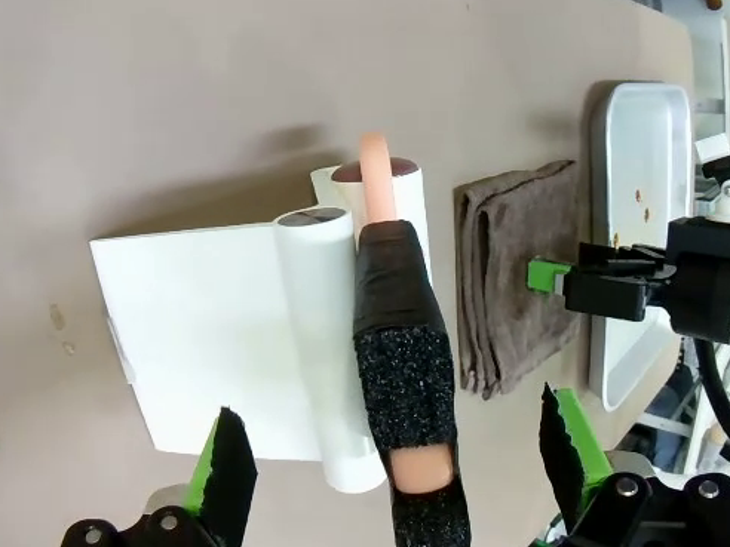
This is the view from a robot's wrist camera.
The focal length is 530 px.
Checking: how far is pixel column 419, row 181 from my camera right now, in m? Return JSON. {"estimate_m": 0.241}
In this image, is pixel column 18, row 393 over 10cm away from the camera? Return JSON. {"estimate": true}
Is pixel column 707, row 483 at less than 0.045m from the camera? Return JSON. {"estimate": false}
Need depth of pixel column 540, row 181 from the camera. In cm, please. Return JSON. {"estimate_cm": 39.5}
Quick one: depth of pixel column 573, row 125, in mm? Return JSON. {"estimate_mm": 444}
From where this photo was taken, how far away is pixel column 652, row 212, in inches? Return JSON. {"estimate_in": 24.5}
